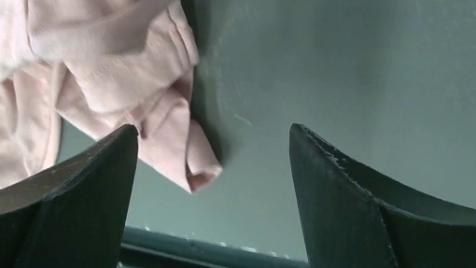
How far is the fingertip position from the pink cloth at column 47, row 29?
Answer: ~72 millimeters.
